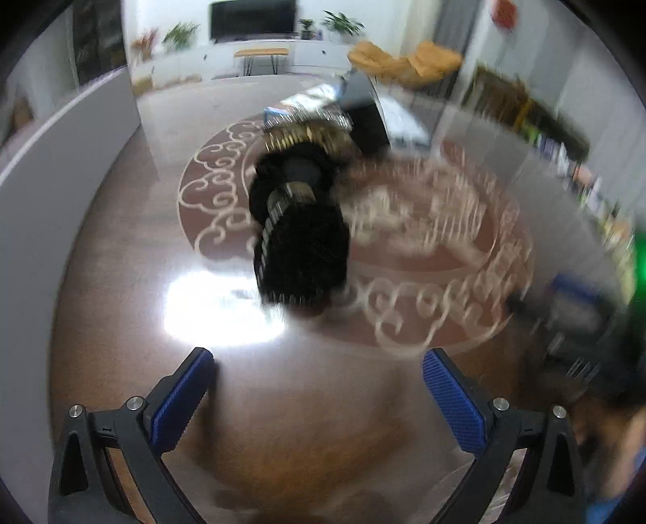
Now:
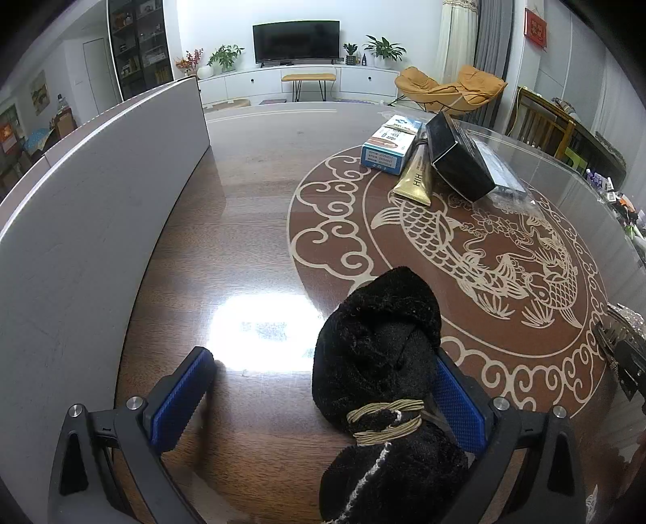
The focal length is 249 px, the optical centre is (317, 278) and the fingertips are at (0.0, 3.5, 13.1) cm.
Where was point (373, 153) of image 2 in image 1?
[273, 117]
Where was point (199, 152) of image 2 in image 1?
[129, 133]
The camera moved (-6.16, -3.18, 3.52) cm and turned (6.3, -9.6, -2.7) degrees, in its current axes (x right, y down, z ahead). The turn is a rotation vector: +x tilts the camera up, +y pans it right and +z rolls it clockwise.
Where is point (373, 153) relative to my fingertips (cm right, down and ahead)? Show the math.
Same point in image 1: (273, 117)
Lens distortion: too large to triangulate
Estimated depth ≈ 21.0 cm
Right of the camera ≈ 5.3 cm
Down from the camera ≈ -11.8 cm
Offset = (right, down, depth) − fingertips = (5.3, -11.8, 21.0) − (0.0, 3.5, 13.1) = (5.3, -15.3, 7.9) cm
Would the fingertips close on that exact spot? no
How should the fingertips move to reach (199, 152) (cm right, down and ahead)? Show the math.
Same point in image 1: (129, 133)
Lens distortion: too large to triangulate
Estimated depth ≈ 24.1 cm
Right of the camera ≈ -13.8 cm
Down from the camera ≈ -14.8 cm
Offset = (right, down, depth) − fingertips = (-13.8, -14.8, 24.1) − (0.0, 3.5, 13.1) = (-13.8, -18.3, 11.0) cm
Would the fingertips close on that exact spot? no
